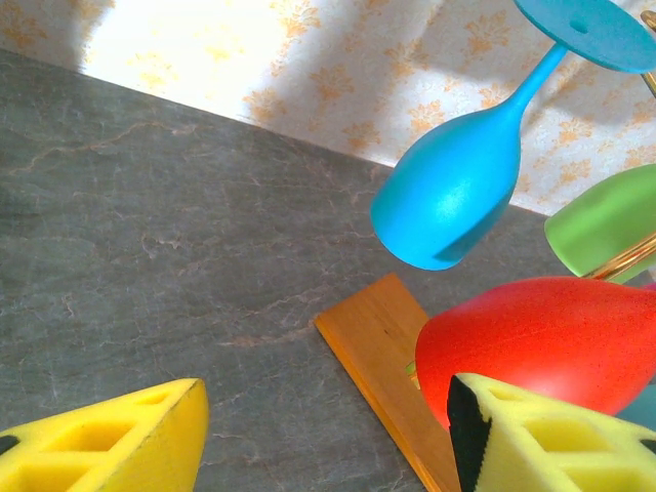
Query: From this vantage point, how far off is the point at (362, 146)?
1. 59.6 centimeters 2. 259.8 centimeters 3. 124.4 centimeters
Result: 1.
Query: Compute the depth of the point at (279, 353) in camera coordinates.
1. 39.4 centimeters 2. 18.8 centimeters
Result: 1.
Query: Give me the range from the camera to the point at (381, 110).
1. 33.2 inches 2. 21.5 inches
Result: 2.
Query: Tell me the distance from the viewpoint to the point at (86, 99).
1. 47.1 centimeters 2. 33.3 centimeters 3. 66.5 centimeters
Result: 1.
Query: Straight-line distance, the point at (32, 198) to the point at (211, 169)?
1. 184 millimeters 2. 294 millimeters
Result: 1.
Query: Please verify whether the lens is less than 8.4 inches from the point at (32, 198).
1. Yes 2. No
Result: 2.
